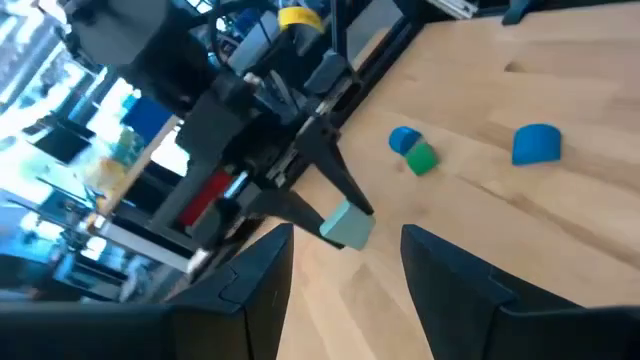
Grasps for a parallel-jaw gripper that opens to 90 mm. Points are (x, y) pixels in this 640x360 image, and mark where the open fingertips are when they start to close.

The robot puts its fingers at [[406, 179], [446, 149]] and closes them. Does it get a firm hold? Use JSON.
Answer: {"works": true}

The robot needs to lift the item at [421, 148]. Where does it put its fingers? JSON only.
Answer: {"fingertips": [[402, 182], [449, 142]]}

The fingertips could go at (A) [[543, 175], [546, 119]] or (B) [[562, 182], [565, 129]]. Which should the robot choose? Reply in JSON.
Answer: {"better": "A", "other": "slips"}

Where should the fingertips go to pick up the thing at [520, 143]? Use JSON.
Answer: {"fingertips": [[502, 155], [575, 140]]}

